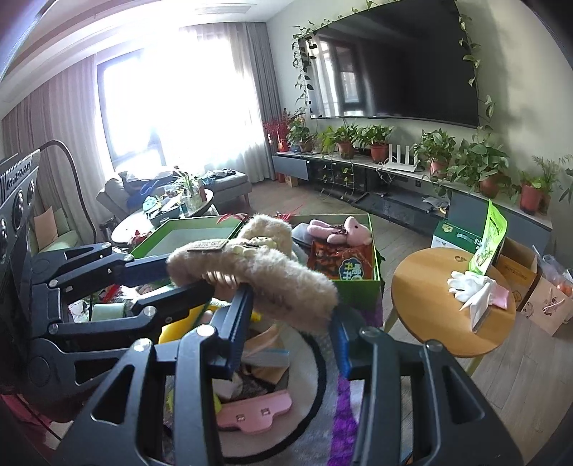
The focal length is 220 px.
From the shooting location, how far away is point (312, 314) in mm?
95

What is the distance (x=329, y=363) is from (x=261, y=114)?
2.84m

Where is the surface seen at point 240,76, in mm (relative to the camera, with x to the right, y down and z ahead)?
(-606, -1996, 2227)

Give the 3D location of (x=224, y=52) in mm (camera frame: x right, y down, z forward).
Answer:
(-803, -2287, 1993)

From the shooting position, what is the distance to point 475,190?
2.853 feet

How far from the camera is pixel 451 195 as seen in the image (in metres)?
0.99

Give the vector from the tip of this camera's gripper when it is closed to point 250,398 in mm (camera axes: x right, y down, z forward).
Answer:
(-46, 160, 77)

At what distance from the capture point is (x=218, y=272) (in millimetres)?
123

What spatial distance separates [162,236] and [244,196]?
1.68 metres

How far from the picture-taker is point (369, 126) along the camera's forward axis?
1.55m

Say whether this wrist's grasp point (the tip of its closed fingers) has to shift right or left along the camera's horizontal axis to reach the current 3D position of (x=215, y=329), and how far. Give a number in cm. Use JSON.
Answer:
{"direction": "left", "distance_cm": 2.9}

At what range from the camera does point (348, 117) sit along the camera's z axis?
1.67 metres

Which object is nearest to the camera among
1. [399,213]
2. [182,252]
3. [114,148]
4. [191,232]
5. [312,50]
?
[182,252]

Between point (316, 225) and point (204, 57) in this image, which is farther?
point (204, 57)

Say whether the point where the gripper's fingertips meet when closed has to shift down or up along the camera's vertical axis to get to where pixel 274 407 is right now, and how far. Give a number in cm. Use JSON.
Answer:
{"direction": "down", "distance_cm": 15.7}

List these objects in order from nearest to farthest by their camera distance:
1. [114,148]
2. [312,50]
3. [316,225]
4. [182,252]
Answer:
[182,252], [316,225], [312,50], [114,148]

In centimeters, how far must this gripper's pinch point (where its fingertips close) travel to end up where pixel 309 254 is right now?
26.5

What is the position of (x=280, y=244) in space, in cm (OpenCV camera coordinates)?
(-0.5, 0.7, 13.8)

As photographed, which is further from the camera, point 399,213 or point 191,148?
point 191,148

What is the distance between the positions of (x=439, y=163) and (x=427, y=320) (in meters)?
1.04

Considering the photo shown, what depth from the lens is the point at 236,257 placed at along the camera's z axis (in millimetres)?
117

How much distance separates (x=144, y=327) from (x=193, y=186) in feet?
4.01

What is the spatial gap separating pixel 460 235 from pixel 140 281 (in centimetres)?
120.0

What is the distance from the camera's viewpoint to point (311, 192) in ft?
7.53

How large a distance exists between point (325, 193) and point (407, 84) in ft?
4.11

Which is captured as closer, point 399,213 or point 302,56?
point 399,213

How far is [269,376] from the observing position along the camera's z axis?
24.0 cm
